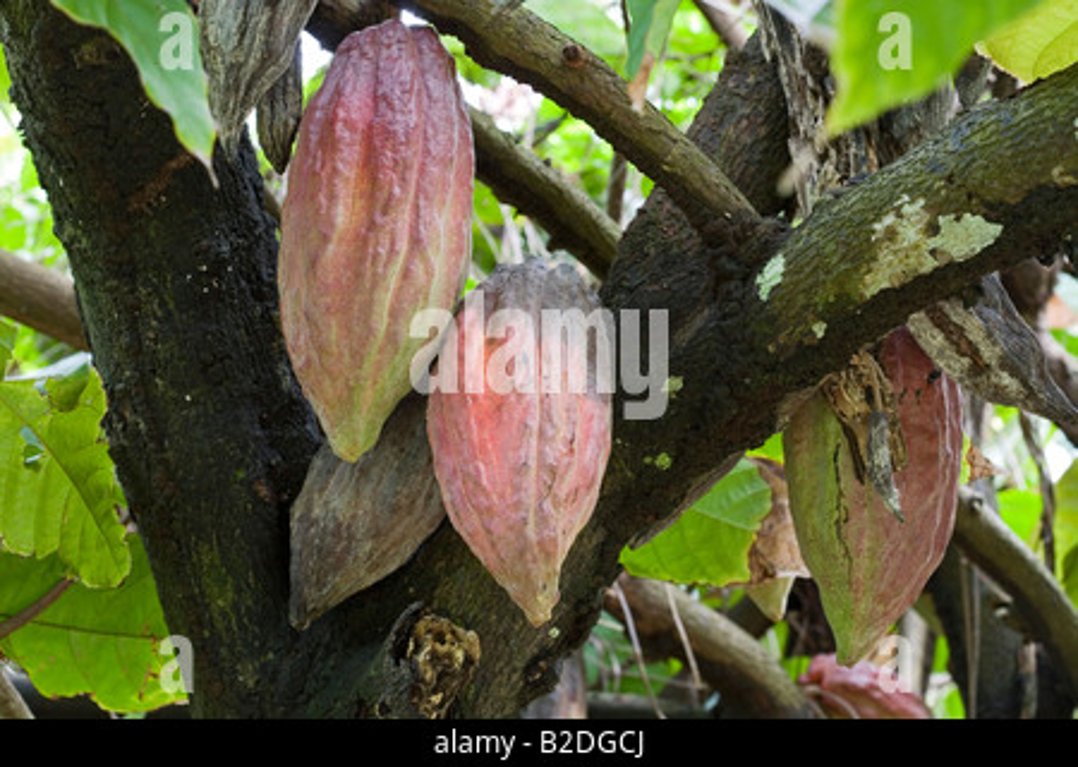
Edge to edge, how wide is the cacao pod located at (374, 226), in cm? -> From the image, the width of the cacao pod located at (374, 226) is estimated at 7.7 centimetres.
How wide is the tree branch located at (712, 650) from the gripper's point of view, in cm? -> The estimated width of the tree branch located at (712, 650) is 4.4 centimetres.
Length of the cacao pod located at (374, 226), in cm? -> Lengthwise, the cacao pod located at (374, 226) comes in at around 17.8 centimetres.
